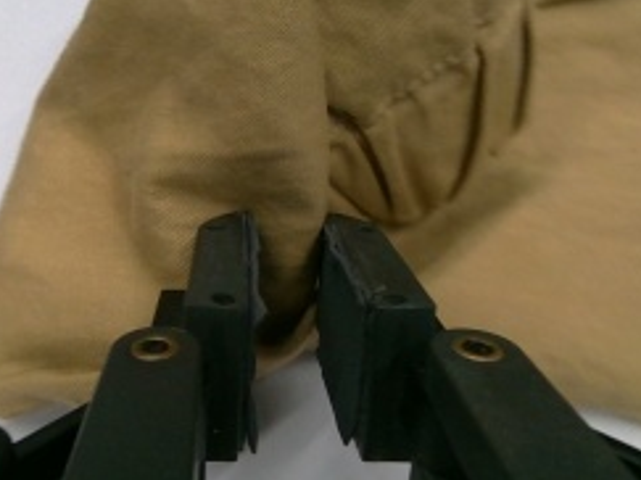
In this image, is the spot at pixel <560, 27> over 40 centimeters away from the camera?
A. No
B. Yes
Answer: A.
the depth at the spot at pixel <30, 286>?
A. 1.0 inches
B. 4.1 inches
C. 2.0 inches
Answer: B.
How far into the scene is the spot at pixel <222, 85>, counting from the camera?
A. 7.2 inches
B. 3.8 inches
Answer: B.
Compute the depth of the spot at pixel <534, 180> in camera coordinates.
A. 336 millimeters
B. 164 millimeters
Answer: B.
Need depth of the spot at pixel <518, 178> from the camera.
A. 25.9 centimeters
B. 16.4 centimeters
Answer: B.
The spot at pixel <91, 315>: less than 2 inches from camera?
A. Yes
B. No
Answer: B.
